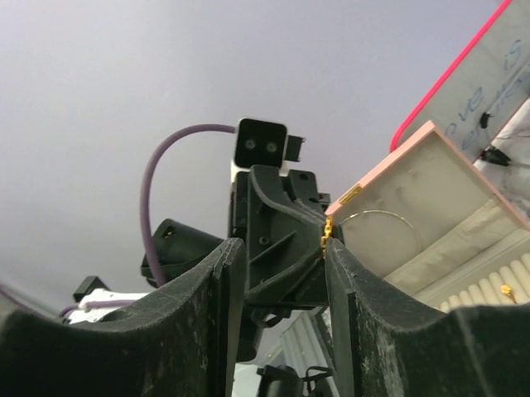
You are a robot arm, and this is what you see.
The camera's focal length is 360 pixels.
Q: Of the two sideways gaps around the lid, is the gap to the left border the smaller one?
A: No.
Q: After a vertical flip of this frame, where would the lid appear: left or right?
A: Right.
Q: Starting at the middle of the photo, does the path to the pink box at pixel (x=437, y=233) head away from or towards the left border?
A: Away from.
